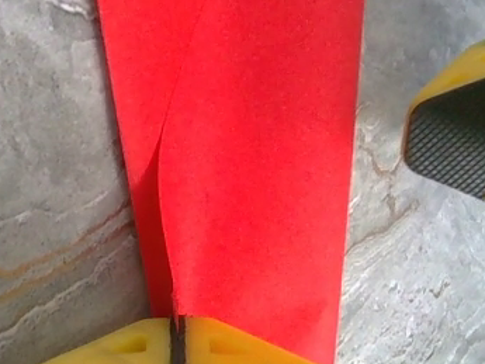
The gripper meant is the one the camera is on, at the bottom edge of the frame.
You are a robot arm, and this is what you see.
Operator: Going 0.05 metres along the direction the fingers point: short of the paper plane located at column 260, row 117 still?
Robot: no
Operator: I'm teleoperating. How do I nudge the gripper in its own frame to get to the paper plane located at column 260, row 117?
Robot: Shift 0.016 metres to the right, 0.030 metres up and 0.031 metres forward.
